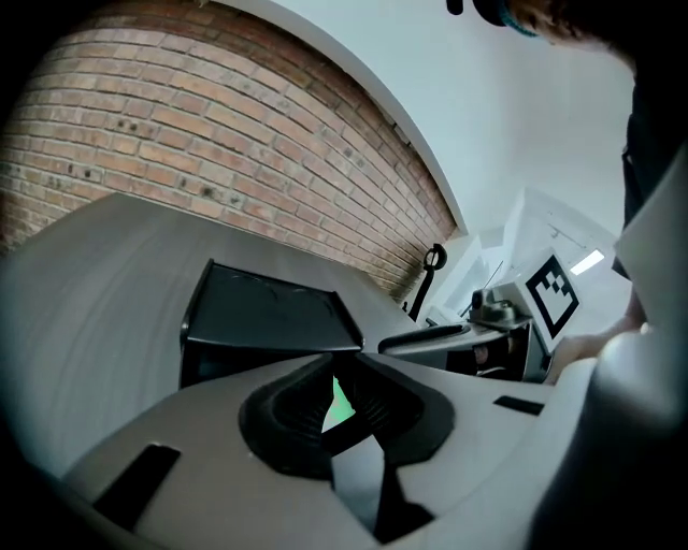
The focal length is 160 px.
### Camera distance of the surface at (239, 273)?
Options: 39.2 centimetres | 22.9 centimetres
22.9 centimetres

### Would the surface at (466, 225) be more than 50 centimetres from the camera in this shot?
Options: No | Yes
Yes

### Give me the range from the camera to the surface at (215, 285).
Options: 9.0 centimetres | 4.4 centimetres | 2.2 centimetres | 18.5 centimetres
18.5 centimetres

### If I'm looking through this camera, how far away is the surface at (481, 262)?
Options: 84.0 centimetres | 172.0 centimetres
172.0 centimetres

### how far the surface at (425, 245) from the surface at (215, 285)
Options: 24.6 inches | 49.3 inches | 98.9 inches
49.3 inches

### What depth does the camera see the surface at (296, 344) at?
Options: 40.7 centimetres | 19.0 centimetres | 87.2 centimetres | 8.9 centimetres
19.0 centimetres

